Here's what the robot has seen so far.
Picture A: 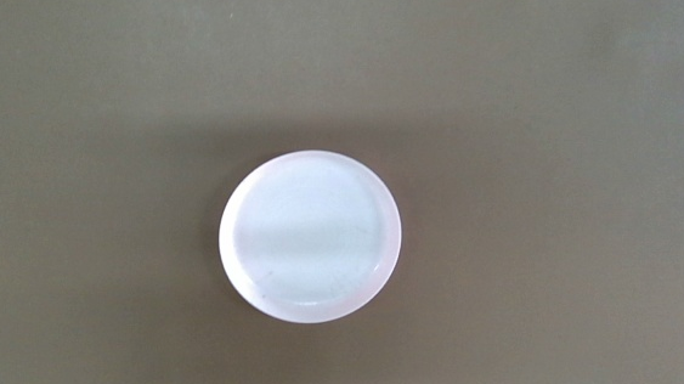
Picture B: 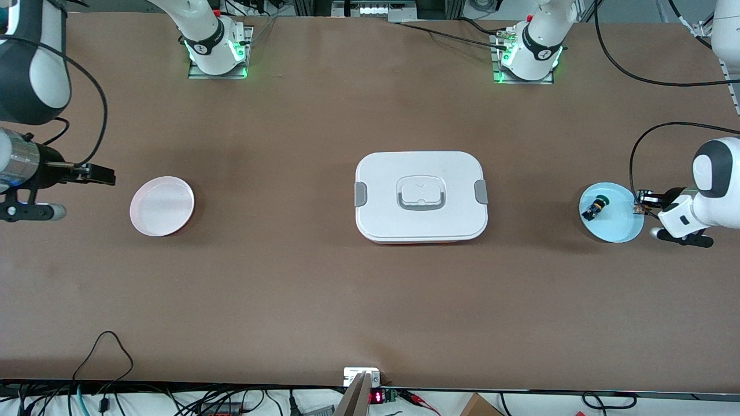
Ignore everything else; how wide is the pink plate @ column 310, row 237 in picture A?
I'd estimate 18.5 cm.
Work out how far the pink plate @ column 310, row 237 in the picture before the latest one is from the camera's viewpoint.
Roughly 49.0 cm.
